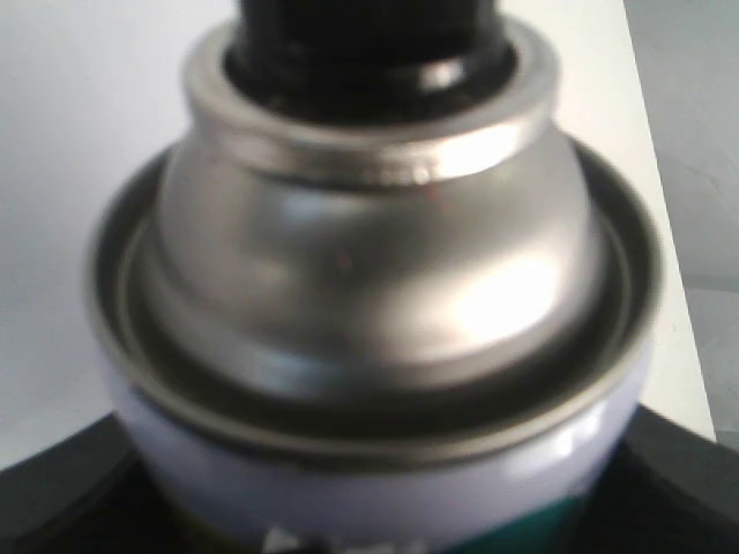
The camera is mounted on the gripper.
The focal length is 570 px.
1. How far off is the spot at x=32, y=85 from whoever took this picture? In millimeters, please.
about 140 mm
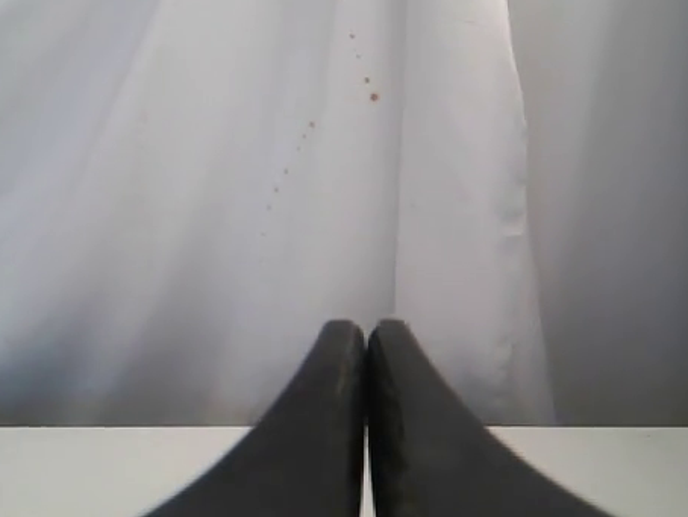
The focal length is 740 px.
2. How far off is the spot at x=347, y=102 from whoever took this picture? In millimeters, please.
about 810 mm
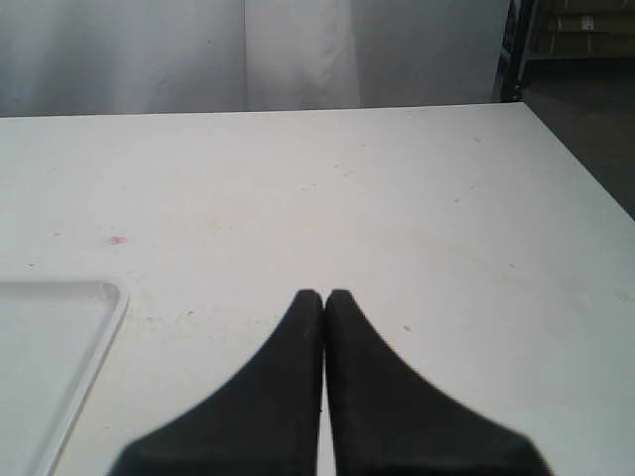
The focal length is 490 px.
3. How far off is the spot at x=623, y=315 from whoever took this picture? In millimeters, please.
about 353 mm
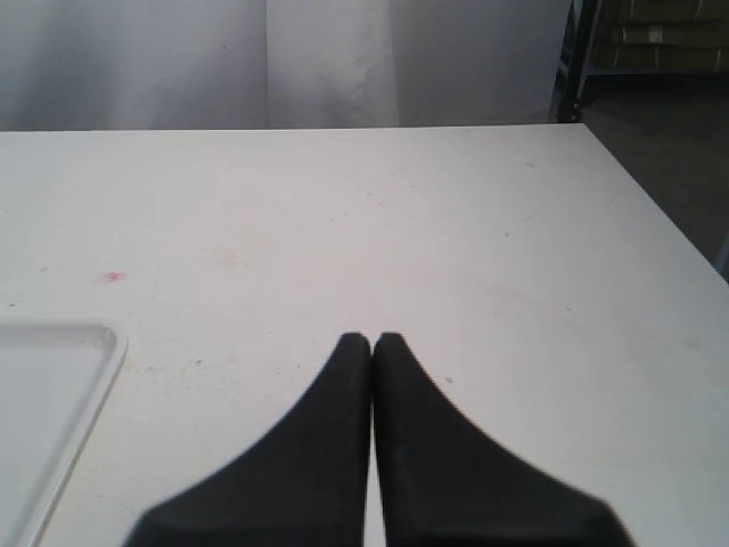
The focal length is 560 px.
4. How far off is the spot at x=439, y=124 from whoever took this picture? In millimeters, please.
about 861 mm
